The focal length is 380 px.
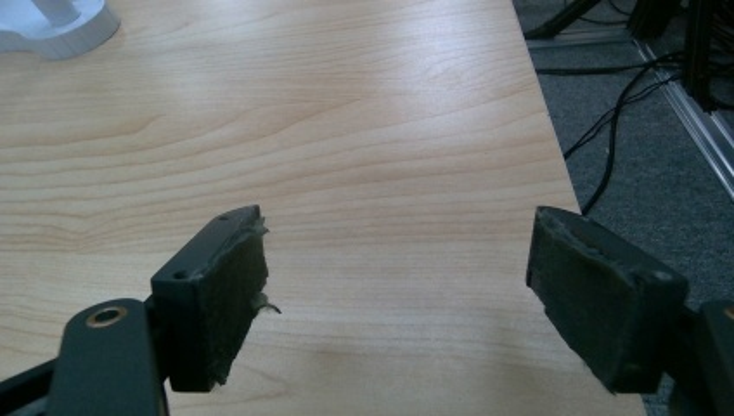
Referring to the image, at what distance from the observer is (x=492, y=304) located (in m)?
0.125

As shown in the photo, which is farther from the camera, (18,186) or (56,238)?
(18,186)

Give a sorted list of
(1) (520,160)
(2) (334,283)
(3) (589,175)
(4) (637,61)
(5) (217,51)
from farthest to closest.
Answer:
1. (4) (637,61)
2. (3) (589,175)
3. (5) (217,51)
4. (1) (520,160)
5. (2) (334,283)

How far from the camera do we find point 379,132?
0.579ft

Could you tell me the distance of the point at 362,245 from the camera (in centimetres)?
14.4

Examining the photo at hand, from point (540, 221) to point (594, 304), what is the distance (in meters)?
0.023

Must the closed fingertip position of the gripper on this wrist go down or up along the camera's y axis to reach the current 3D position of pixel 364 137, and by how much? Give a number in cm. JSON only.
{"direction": "up", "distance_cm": 3.9}

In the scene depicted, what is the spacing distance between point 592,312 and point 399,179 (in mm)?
97

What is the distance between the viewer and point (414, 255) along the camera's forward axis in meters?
0.138

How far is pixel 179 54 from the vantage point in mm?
240

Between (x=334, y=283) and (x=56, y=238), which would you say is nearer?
(x=334, y=283)

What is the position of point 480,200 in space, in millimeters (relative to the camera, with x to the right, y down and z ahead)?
(45, -3, 148)

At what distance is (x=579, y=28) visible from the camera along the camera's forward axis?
51.12 inches

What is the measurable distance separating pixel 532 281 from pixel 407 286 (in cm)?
4.7

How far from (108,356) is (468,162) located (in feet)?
0.457

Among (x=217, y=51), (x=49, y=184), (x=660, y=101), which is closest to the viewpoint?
(x=49, y=184)

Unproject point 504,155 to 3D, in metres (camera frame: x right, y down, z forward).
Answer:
(0.059, -0.022, 0.160)

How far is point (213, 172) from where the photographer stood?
0.176 metres

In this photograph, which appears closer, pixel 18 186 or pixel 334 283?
pixel 334 283

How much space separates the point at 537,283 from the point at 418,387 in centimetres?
4.9

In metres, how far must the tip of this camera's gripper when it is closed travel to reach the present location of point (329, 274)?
0.039

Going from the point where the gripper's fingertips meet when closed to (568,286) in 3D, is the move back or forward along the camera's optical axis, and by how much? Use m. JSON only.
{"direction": "back", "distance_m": 0.032}

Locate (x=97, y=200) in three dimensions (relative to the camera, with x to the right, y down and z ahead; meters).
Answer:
(-0.126, -0.004, 0.176)

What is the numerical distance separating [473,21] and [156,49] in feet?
0.667

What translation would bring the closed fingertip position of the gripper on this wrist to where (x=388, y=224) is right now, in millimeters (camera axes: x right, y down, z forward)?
(0, 0, 35)

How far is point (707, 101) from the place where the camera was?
1025 millimetres

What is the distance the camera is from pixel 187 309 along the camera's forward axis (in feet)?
0.215
